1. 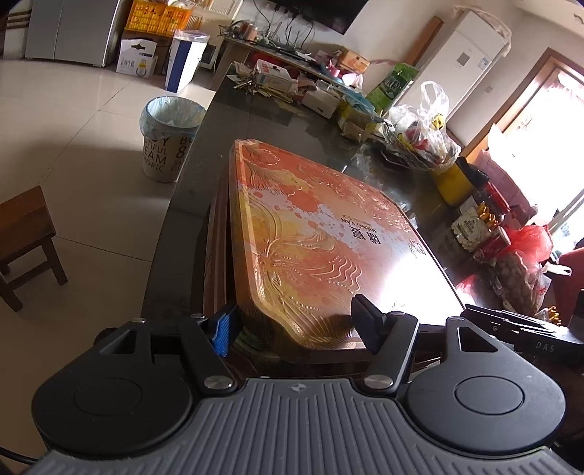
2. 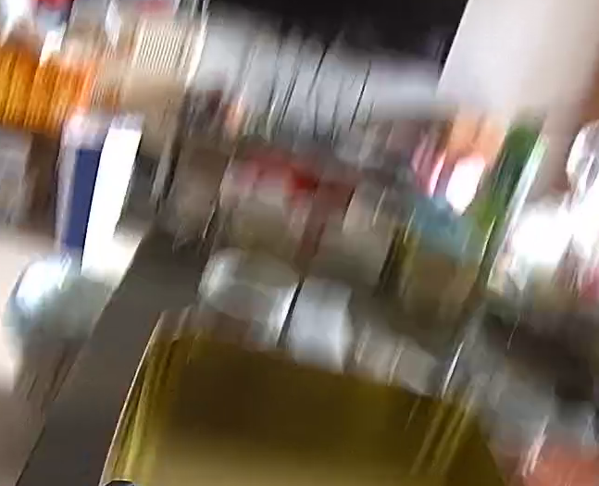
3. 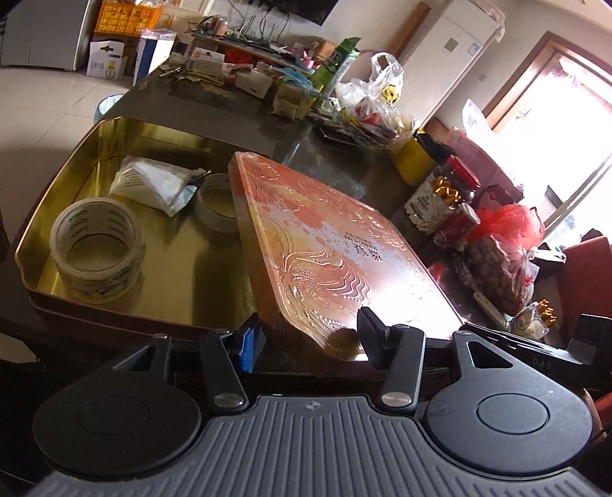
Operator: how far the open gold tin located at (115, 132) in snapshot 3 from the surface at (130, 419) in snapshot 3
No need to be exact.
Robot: 37 centimetres
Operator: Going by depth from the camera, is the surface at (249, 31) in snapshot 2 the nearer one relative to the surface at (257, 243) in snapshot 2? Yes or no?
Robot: no
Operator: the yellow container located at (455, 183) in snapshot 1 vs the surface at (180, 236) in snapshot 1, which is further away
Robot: the yellow container located at (455, 183) in snapshot 1
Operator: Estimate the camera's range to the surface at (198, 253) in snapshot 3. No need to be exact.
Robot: 32 centimetres
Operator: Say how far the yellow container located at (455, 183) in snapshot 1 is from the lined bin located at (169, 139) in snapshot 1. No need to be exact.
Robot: 98 centimetres
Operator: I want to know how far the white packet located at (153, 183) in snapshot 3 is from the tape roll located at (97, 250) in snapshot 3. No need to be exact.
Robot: 10 centimetres
